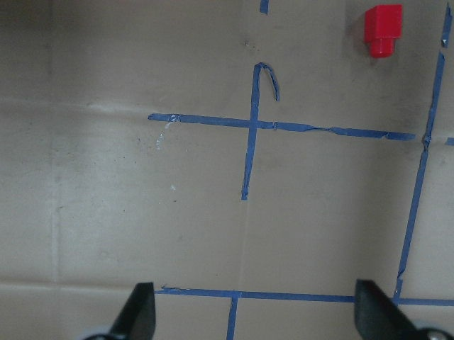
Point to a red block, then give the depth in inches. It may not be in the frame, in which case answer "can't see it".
382,26, 15.1 in

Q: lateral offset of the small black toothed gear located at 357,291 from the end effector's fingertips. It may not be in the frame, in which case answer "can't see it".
can't see it

